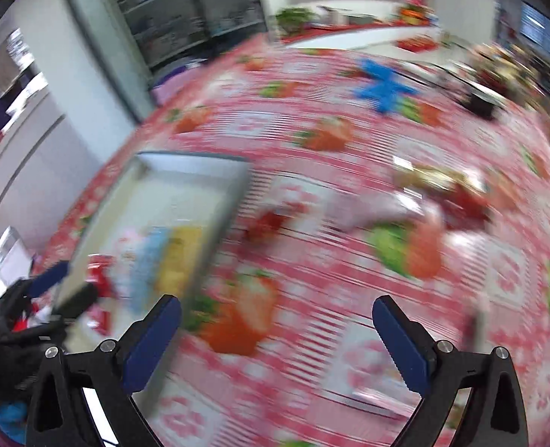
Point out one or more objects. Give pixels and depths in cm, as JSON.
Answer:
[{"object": "tray", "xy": [184, 161], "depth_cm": 27.6}]

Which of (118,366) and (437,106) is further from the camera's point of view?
(437,106)

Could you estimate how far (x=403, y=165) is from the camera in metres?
0.237

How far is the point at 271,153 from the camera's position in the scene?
0.284 meters

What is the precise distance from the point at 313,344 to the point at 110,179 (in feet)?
1.160

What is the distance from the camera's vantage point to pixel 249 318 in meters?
0.184

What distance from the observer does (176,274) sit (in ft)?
0.657

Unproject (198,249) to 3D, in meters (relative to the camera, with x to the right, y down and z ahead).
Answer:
(-0.073, 0.024, 0.214)

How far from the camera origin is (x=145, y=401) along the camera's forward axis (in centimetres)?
14.6

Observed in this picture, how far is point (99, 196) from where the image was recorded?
28.1cm

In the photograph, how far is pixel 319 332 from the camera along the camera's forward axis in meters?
0.168

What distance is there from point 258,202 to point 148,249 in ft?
0.412

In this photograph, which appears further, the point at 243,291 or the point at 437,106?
the point at 437,106

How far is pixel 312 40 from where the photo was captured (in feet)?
4.673

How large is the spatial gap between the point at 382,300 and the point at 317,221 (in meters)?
0.128

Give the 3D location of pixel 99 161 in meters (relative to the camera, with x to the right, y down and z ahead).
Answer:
(-1.034, -0.373, 1.050)

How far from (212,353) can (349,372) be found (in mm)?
115

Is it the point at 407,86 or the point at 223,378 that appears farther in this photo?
the point at 407,86
